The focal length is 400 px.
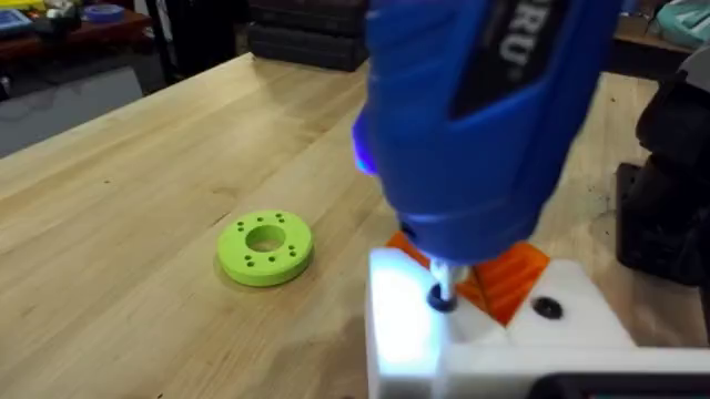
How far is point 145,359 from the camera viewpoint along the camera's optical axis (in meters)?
0.30

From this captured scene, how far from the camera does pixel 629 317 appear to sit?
34.9 centimetres

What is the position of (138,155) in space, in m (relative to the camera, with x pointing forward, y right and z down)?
(0.525, -0.278, -0.062)

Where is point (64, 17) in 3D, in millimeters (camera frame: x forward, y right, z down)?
(1223, -870, -566)

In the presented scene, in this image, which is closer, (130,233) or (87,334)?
(87,334)

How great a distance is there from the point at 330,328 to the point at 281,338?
40 millimetres

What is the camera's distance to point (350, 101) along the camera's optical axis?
2.224 feet

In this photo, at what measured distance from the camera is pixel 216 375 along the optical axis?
0.30 meters

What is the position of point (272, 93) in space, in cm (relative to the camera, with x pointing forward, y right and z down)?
(69.2, -13.6, -18.9)

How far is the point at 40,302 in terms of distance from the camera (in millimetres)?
341

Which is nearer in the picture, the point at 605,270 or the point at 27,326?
the point at 27,326

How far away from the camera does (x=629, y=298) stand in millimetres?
366

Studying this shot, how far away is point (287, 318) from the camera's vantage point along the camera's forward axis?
0.34 meters

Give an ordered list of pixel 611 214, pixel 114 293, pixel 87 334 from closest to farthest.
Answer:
1. pixel 87 334
2. pixel 114 293
3. pixel 611 214

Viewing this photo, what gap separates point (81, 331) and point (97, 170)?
0.25m

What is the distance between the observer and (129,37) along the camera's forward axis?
138.4 cm

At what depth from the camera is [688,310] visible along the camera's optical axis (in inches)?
14.05

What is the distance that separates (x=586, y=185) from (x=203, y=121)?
534 millimetres

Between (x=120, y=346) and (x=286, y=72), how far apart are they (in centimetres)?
58.3

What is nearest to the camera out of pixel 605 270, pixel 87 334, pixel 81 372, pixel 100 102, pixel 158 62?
pixel 81 372

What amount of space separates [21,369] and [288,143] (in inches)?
14.59

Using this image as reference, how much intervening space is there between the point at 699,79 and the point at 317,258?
35.8 centimetres
